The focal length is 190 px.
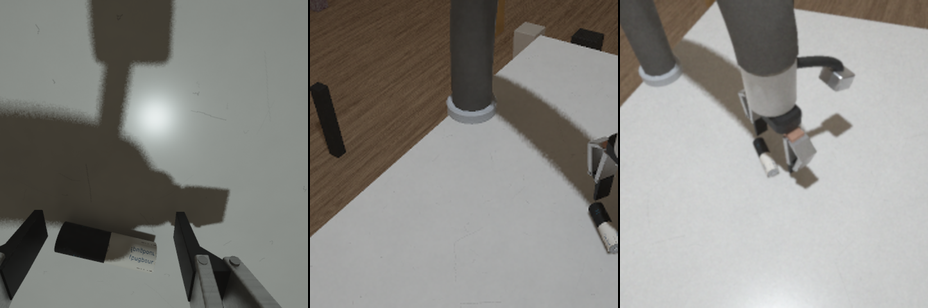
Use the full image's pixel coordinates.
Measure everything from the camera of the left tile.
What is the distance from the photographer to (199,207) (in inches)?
5.61

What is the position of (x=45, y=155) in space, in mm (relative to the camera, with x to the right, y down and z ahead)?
(-73, 1, 124)

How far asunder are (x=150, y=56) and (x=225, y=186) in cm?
9.7

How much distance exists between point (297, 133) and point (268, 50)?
0.174ft

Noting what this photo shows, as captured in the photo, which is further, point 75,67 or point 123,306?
point 123,306

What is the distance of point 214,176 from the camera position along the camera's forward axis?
0.441ft

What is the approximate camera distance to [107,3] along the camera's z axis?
0.097 meters

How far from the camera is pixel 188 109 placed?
0.118 metres

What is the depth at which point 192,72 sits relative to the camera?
111mm

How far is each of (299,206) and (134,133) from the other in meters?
0.127

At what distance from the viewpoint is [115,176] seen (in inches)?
5.17

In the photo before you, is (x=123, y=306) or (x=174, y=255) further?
(x=123, y=306)

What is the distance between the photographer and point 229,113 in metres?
0.120

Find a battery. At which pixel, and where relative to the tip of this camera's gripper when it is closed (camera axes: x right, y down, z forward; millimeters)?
(106, 247), offset (-3, 16, 1)

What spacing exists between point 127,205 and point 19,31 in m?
0.124

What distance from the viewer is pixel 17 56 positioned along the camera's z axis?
103 millimetres

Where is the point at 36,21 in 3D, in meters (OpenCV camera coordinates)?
(-0.063, -0.071, 0.098)
